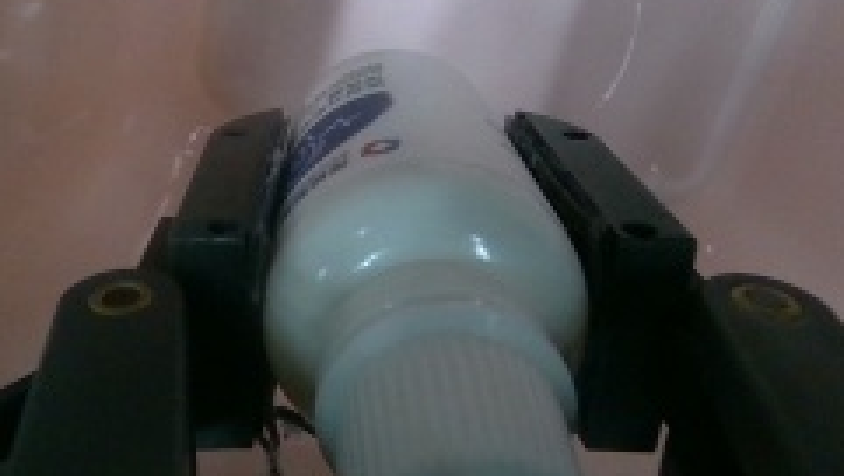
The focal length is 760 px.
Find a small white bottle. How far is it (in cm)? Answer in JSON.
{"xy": [429, 278], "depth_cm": 6.9}
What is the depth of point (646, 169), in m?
0.20
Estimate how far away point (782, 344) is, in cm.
6.5
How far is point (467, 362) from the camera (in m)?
0.06
